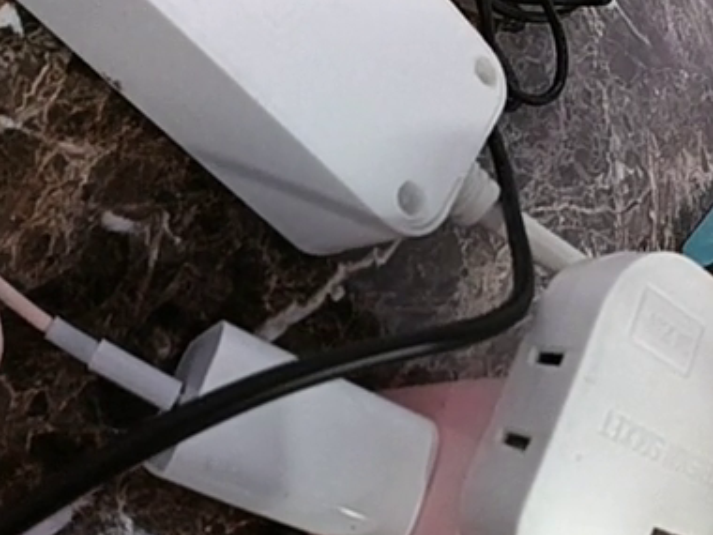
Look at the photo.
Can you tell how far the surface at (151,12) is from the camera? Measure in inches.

3.6 inches

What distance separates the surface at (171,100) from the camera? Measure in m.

0.111 meters

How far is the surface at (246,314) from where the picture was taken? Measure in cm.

14.4 centimeters

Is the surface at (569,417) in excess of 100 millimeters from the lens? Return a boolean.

false

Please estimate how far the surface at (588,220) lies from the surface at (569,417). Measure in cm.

18.7 centimeters

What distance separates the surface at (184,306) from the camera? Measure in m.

0.134 meters

